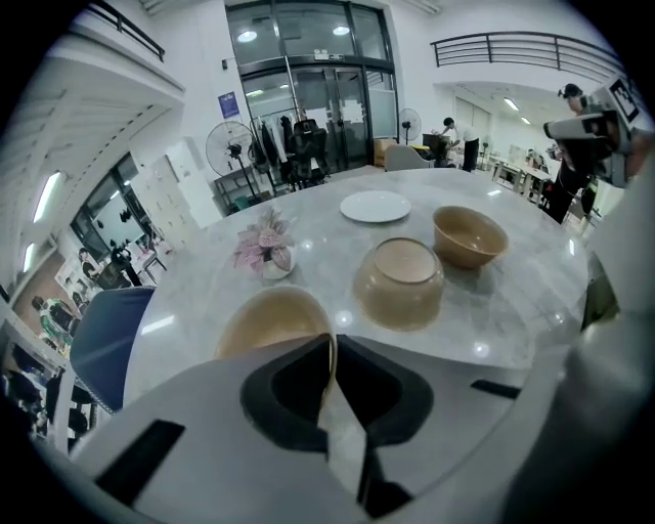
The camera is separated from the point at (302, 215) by 0.36 m.
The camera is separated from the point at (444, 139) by 2.66 m.
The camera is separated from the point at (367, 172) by 3.17 m.
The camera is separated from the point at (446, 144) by 2.76 m.
